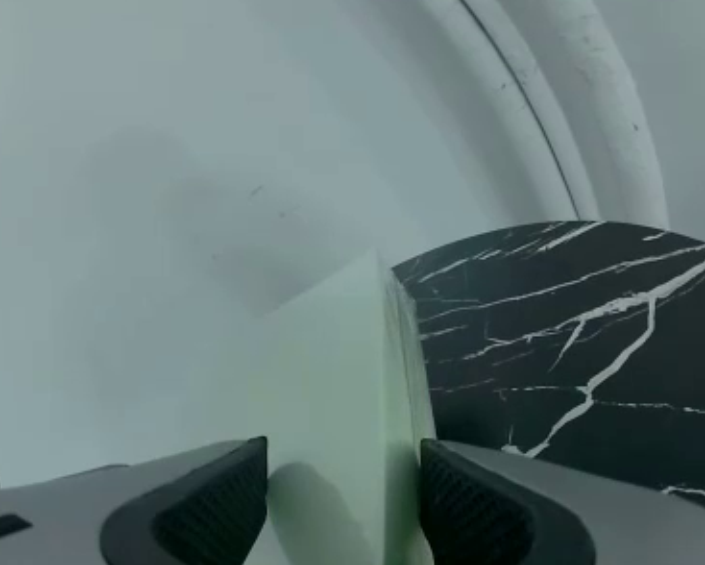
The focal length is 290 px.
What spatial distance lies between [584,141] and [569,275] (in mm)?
374

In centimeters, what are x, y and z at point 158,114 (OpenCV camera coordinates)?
(-40.1, -36.1, 49.8)

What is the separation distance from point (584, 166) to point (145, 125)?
86.1cm

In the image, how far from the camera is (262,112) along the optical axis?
1.903 ft

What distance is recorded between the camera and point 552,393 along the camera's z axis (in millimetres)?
158

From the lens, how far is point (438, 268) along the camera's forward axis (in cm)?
42.2

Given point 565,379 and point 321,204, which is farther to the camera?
point 321,204

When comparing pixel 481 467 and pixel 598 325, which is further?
pixel 598 325

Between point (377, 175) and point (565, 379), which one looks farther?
point (377, 175)

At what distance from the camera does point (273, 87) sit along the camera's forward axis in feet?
1.925

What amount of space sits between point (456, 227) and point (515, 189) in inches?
9.16

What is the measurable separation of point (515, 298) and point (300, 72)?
68.1 centimetres

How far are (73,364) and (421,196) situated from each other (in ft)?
2.925

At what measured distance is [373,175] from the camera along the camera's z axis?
0.680 m

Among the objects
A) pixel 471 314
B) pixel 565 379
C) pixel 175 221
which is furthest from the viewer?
pixel 175 221

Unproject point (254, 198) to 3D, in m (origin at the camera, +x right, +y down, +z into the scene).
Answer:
(-0.204, -0.177, 0.582)

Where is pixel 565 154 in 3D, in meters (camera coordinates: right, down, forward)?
(0.395, -0.242, 0.455)

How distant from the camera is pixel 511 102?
45.9 centimetres

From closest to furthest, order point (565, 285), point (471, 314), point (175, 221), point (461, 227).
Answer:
point (565, 285) → point (471, 314) → point (175, 221) → point (461, 227)

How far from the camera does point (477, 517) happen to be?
68mm

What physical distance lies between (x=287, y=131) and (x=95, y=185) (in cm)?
42.2

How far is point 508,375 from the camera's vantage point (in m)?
0.193

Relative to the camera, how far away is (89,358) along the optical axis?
45.5cm
